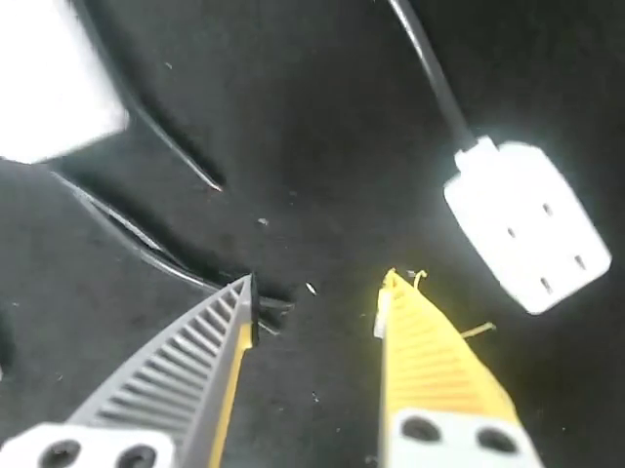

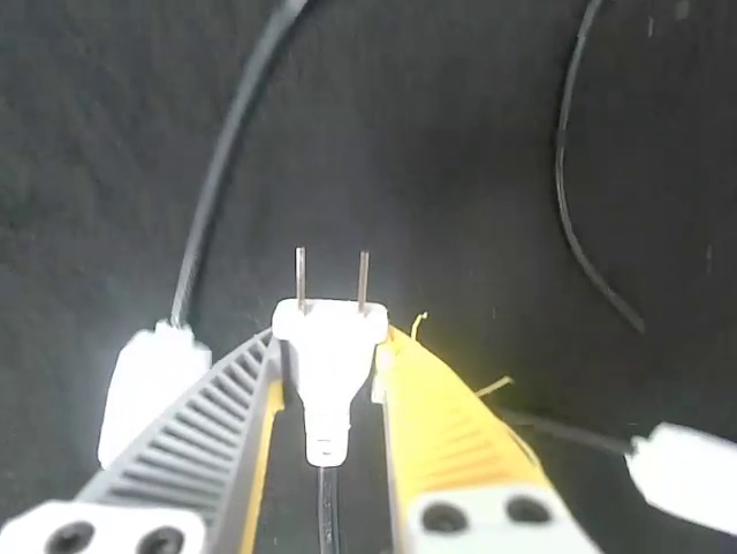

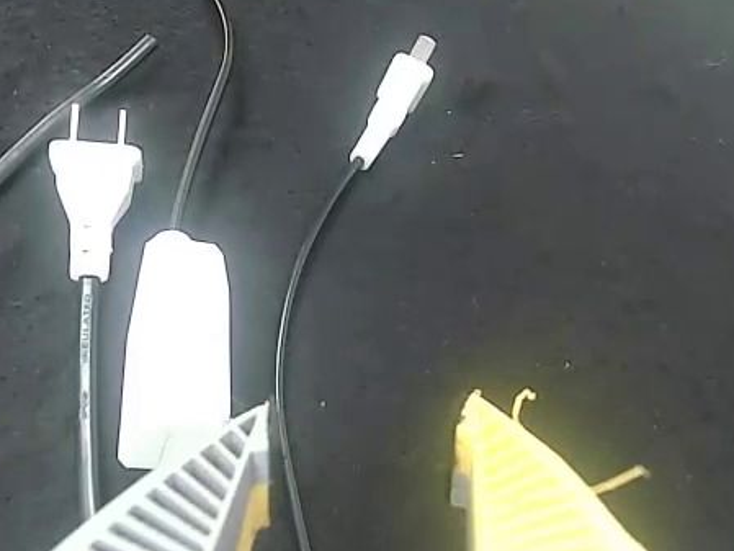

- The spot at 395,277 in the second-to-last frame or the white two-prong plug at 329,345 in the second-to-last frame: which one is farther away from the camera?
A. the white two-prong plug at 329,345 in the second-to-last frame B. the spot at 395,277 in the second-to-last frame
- B
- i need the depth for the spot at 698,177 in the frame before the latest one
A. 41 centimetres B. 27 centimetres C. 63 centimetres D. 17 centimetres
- D
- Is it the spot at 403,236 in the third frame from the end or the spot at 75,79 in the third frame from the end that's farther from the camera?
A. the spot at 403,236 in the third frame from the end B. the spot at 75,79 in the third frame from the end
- A
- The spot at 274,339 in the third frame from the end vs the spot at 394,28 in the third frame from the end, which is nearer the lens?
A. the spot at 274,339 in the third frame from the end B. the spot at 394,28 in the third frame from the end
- B
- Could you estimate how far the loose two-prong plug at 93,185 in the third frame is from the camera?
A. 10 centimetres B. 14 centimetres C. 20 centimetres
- C
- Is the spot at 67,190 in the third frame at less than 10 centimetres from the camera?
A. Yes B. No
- B
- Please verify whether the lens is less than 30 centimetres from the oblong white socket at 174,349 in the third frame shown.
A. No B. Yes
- B
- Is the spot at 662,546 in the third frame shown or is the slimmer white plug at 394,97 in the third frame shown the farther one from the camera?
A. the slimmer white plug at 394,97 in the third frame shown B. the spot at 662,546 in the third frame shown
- A
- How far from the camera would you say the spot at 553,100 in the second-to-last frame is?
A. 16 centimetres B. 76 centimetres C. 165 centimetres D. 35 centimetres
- A
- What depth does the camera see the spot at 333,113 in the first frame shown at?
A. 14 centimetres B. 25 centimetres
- A
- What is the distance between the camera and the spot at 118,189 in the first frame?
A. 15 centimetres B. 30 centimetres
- A
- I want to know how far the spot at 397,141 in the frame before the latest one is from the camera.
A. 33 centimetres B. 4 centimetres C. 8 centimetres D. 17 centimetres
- D
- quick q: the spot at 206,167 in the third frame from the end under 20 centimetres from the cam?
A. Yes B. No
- A
